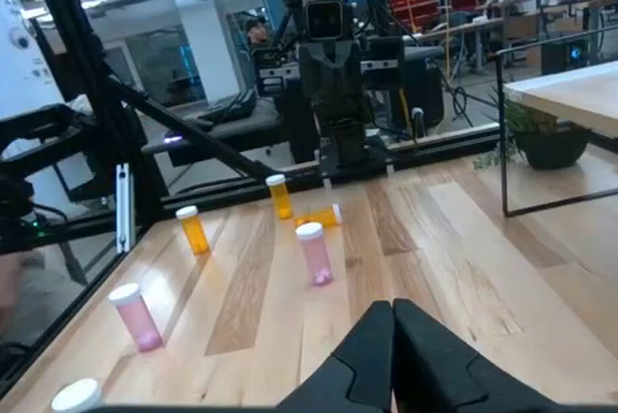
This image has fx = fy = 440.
**What left-right and up-down translation of the end effector aligns it with the white cap at x=79, y=397, leaving depth alone? (in metres) Roughly is fine. Count right and down as positive.**
(-0.18, +0.13)

**Checking alignment with the pink vial at x=126, y=297: does the arm go left or right?**
left

**Teleop check — nudging the hand 0.5 meters forward, would it still be short of the pink vial at x=126, y=297? (Y/N)**
N

**Would a 0.2 meters advance of the TCP along its approach vector fall short of the white cap at x=79, y=397? (Y/N)**
N

